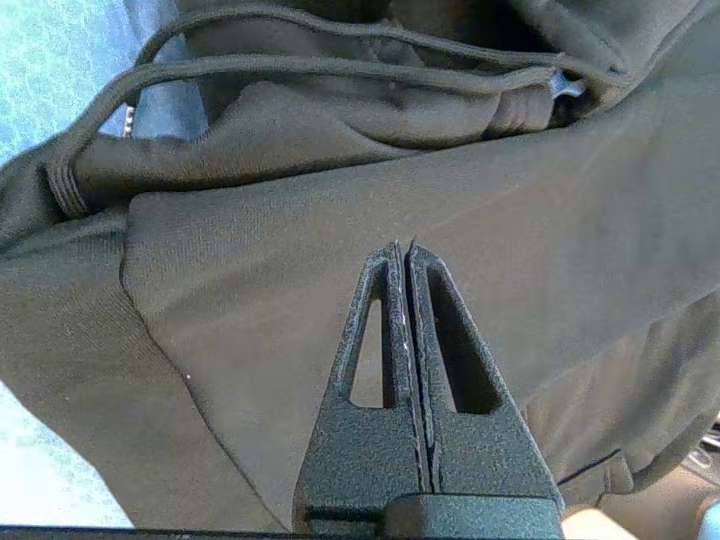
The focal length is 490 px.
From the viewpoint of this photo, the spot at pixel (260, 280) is 0.189 meters away.
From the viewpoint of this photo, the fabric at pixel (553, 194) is 0.263 meters away.
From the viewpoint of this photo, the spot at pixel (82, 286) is 0.156 meters away.
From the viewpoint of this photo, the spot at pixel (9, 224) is 0.151 meters away.
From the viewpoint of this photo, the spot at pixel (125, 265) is 0.157 meters away.
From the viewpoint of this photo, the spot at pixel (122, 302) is 0.164 meters away.
